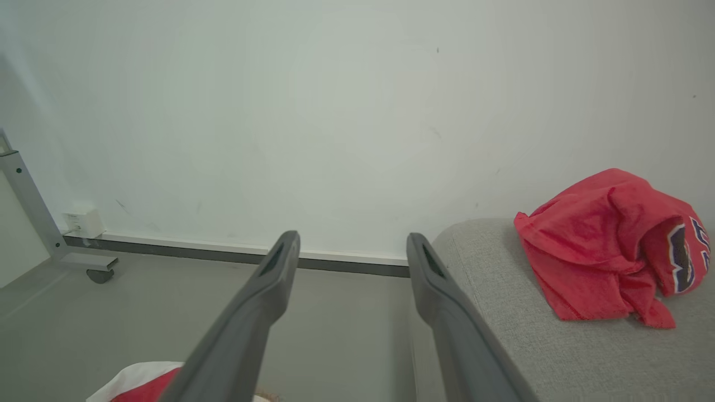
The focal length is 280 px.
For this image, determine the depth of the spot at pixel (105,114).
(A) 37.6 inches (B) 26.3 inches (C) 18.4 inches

B

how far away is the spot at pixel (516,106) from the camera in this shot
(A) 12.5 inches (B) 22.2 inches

B

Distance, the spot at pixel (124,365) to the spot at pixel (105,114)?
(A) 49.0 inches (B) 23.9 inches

B

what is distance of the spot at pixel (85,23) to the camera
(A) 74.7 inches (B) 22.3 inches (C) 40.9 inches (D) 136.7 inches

B

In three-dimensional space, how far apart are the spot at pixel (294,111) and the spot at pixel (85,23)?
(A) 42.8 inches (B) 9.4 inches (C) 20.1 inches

C

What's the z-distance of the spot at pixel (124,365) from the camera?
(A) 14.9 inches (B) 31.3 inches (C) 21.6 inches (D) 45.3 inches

C

